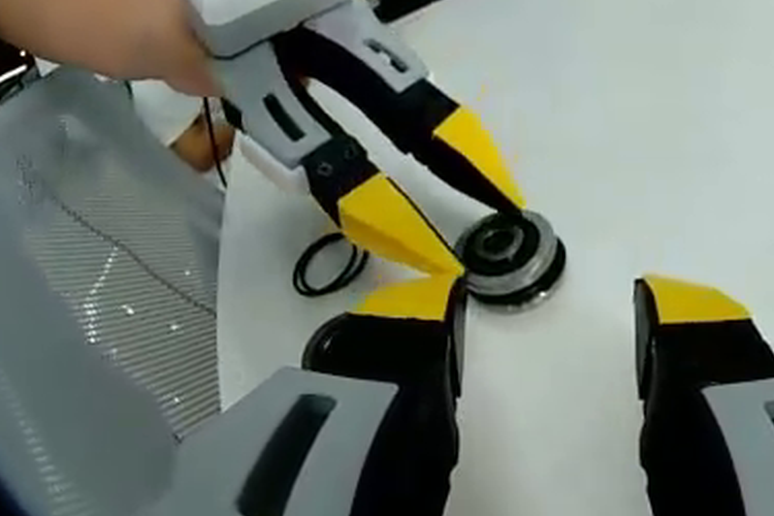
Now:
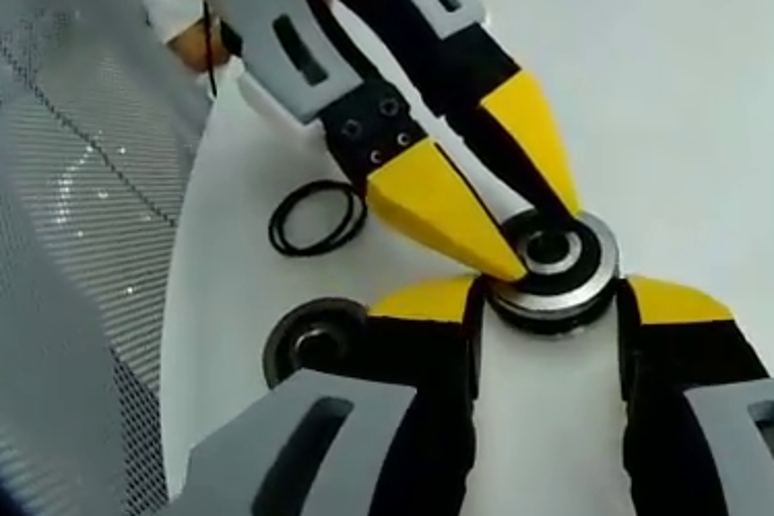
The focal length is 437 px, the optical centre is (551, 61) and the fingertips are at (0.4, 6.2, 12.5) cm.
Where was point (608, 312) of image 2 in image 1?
[559, 285]
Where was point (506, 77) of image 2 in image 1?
[449, 113]
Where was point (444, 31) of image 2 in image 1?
[399, 88]
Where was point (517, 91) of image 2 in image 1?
[460, 123]
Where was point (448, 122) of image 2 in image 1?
[414, 156]
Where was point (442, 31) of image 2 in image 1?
[398, 88]
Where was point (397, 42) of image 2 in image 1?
[364, 102]
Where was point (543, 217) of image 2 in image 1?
[502, 218]
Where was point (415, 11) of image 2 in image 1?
[376, 76]
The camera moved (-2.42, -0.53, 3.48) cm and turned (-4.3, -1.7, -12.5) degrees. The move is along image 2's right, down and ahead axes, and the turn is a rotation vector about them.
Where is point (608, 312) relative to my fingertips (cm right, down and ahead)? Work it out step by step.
Match in image 1: (559, 285)
Lens distortion: too large to triangulate
Depth ≈ 11.9 cm
Right of the camera ≈ 1.8 cm
Down from the camera ≈ 7.8 cm
Offset = (right, down, depth) − fingertips = (1.8, 7.8, 11.9) − (0.4, 6.2, 12.5) = (1.4, 1.6, -0.6) cm
Is that point where the fingertips would close? maybe
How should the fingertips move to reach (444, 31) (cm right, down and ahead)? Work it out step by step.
Match in image 1: (399, 88)
Lens distortion: too large to triangulate
Depth ≈ 13.4 cm
Right of the camera = (x − centre x) × depth ÷ focal length = (444 − 551) × 13.4 ÷ 437 = -3.3 cm
Down from the camera = (y − centre y) × depth ÷ focal length = (31 − 61) × 13.4 ÷ 437 = -0.9 cm
Offset = (right, down, depth) − fingertips = (-3.3, -0.9, 13.4) − (0.4, 6.2, 12.5) = (-3.7, -7.1, 0.9) cm
Is that point where the fingertips would close? no
